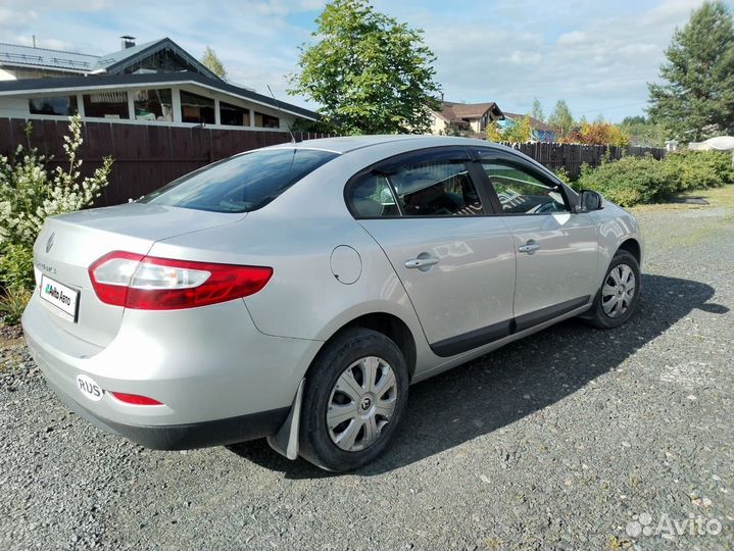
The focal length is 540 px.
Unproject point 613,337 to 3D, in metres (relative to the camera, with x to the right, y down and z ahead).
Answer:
(2.07, 0.52, 4.54)

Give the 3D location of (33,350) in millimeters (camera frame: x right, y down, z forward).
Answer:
(-1696, 381, 2740)

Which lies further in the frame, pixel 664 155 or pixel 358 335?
pixel 664 155

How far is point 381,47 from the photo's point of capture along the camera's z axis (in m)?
13.0

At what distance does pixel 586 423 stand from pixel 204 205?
2.48m

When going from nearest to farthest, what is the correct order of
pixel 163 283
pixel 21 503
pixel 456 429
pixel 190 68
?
pixel 163 283, pixel 21 503, pixel 456 429, pixel 190 68

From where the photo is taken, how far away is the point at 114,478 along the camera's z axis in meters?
2.71

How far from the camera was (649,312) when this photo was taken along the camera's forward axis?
5.20m

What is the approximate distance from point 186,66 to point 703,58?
4012cm

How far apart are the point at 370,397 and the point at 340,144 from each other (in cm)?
150

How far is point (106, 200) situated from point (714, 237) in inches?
400

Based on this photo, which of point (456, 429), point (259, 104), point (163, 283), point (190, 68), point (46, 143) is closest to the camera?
point (163, 283)

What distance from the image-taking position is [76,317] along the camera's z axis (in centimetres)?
240

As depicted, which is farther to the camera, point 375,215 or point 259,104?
point 259,104

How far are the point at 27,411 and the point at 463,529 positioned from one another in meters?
2.78

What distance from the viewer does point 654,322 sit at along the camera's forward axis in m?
4.91

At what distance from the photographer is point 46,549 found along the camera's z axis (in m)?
2.22

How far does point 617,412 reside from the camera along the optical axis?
10.8 ft

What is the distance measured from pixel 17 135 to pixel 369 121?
27.3ft

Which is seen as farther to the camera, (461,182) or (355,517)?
(461,182)

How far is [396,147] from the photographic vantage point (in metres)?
3.18

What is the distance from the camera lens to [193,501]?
8.30ft

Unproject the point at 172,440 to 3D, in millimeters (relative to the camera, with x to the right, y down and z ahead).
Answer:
(-804, 680, 2225)
